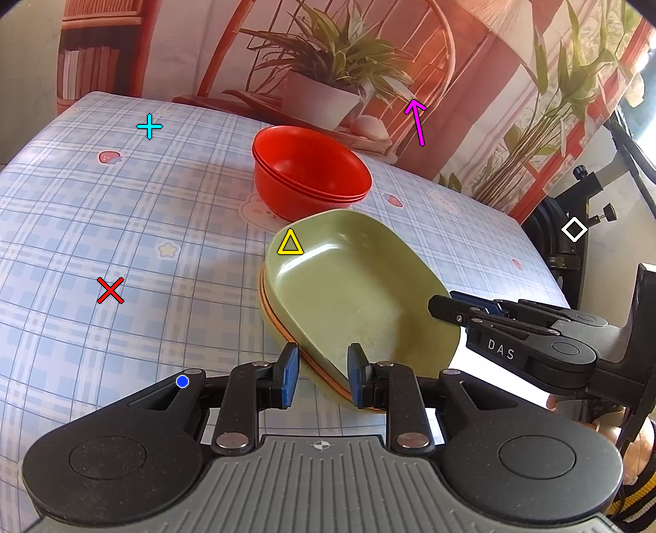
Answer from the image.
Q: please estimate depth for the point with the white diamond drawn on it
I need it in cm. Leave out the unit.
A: 70.6
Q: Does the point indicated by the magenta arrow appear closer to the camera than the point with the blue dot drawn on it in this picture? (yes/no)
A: no
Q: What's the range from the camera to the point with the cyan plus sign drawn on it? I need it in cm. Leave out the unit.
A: 30.1
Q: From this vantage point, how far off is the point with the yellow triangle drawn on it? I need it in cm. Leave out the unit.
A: 20.2
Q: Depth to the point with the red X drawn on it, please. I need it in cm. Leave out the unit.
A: 17.4
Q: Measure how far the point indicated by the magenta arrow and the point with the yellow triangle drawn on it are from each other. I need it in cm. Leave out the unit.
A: 47.6
